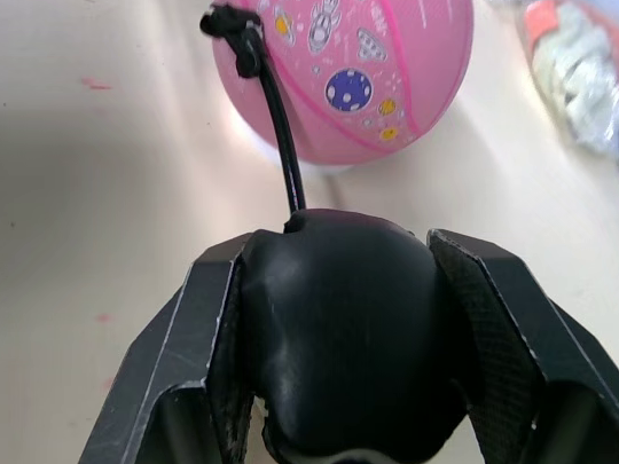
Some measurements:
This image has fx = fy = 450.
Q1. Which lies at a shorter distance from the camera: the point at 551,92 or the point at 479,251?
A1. The point at 479,251

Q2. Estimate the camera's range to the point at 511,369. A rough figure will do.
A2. 7 centimeters

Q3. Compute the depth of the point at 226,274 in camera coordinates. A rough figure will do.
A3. 8 centimeters

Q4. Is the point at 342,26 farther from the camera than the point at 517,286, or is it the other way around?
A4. The point at 342,26

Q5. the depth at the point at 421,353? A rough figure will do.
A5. 7 centimeters

